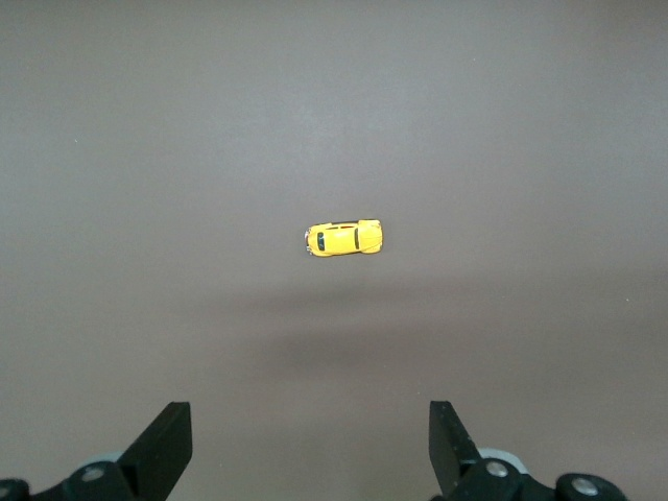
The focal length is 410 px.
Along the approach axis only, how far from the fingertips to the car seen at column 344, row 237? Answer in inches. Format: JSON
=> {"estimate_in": 15.8}
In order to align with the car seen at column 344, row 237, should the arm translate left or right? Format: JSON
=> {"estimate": "right"}
